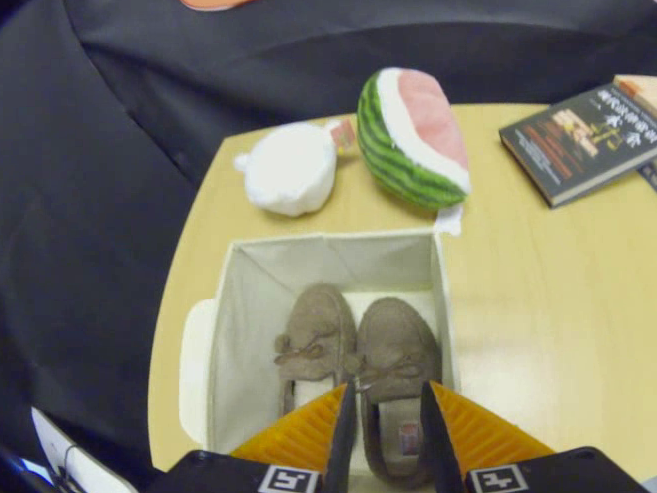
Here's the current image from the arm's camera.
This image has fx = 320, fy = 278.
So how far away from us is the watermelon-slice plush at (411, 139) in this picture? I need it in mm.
374 mm.
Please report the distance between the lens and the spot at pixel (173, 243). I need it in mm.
943 mm.
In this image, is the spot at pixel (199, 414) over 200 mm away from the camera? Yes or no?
Yes.
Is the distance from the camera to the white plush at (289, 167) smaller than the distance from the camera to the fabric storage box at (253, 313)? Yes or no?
No.
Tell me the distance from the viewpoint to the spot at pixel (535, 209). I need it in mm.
398 mm.
